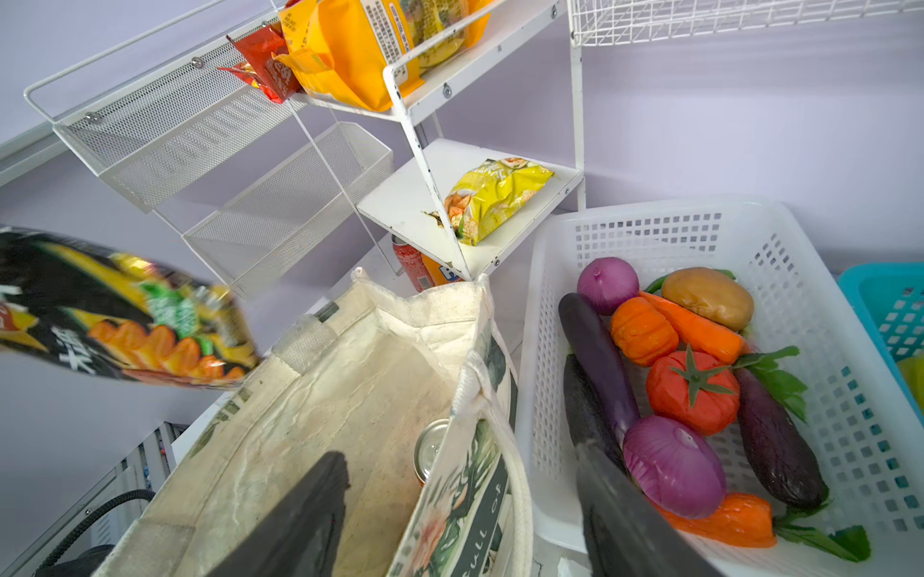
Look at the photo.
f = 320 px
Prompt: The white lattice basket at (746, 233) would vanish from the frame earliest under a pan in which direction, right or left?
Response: Left.

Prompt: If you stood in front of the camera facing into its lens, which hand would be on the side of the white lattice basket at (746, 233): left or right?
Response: Left.

